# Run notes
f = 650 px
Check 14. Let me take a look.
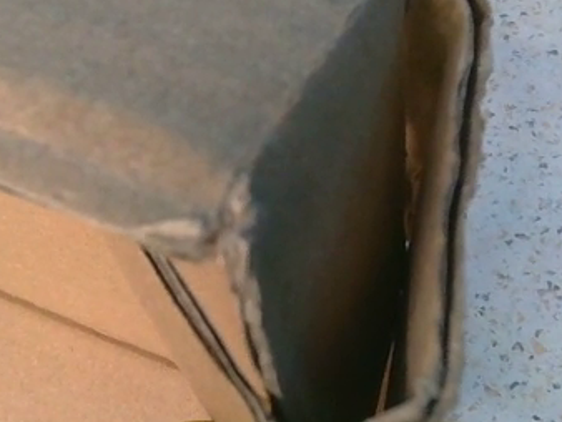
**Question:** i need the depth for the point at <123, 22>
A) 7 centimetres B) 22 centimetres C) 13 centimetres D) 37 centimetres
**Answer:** A

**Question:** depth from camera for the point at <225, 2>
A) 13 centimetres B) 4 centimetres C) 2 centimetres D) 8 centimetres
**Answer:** D

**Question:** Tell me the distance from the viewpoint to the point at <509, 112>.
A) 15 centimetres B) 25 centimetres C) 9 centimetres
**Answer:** B

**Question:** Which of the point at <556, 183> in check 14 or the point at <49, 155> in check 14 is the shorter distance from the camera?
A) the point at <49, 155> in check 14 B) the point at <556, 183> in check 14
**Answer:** A

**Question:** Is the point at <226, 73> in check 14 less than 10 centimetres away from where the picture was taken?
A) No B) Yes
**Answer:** B

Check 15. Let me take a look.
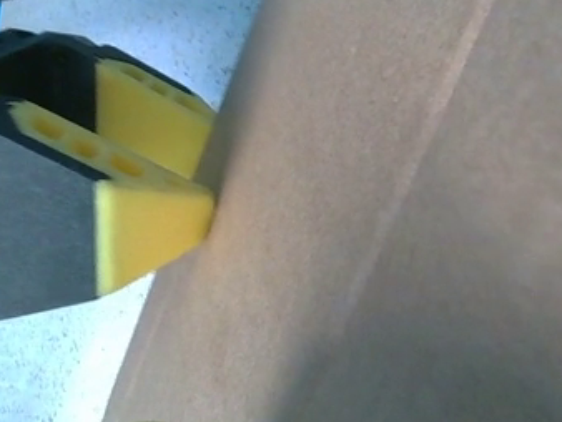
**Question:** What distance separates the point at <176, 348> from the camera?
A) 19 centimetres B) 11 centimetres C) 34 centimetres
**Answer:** A

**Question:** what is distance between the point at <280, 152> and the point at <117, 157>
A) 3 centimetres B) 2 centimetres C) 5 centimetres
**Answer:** C

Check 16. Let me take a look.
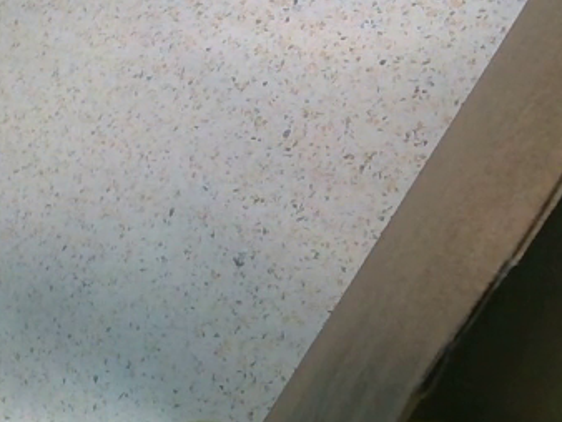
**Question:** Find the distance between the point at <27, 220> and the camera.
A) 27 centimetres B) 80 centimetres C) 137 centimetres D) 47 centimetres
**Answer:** D

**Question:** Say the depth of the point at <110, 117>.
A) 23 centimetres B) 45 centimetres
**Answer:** B

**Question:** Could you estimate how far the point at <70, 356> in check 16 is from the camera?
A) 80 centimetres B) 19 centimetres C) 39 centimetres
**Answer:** C

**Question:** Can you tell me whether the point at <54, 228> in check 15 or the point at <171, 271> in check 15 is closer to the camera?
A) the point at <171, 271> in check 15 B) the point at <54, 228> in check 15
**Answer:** B

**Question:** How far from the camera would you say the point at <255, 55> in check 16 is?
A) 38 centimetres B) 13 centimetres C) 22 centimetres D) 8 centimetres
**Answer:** A

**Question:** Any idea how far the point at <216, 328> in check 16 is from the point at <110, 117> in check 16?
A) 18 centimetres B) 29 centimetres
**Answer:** A

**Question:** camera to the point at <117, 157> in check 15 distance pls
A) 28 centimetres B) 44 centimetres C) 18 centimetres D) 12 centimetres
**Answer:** C

